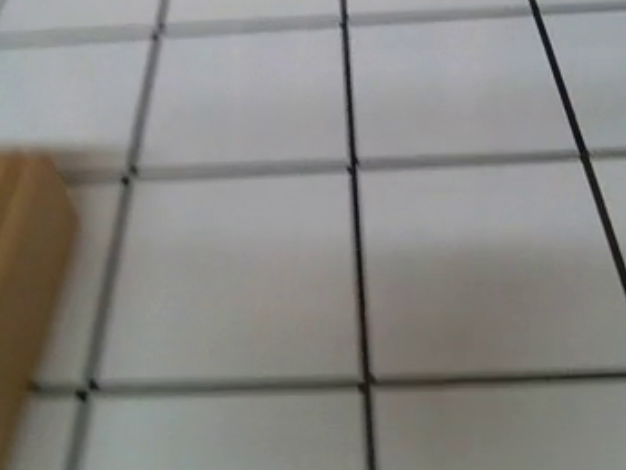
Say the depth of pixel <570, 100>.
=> 0.329 m
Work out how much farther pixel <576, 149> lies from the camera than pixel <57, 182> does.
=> 0.041 m
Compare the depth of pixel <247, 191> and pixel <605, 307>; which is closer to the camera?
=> pixel <605, 307>
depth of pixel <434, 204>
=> 0.300 m
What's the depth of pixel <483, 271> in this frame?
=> 0.281 m
